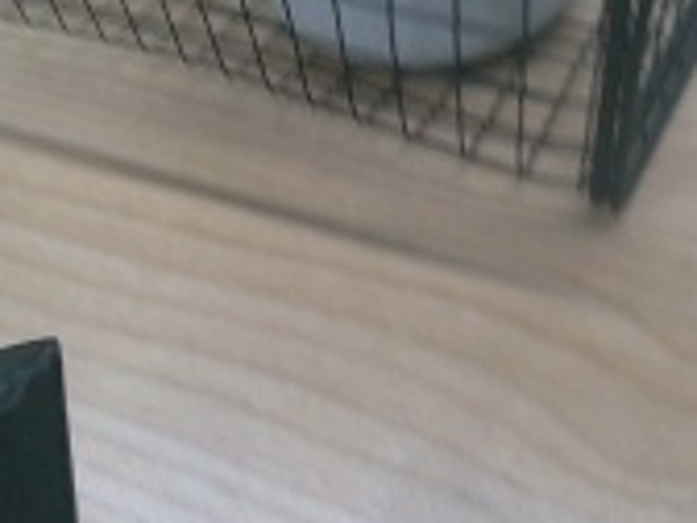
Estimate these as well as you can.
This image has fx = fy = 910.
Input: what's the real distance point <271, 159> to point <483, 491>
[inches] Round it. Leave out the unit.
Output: 4
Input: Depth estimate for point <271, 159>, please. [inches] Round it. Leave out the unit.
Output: 8
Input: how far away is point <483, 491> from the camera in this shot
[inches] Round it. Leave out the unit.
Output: 6
